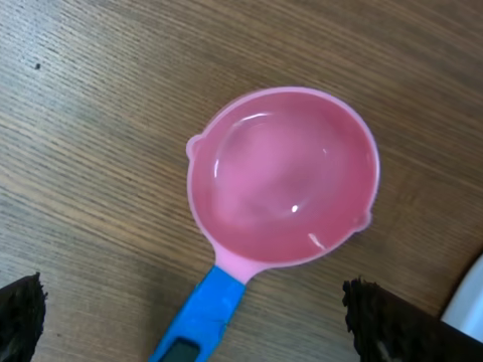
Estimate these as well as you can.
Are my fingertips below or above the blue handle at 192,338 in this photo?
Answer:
Above.
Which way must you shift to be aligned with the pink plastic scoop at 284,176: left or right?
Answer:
Right.
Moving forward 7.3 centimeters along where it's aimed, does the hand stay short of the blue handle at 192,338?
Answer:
Nope.
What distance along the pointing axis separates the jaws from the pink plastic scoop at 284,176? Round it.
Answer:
7 centimeters.
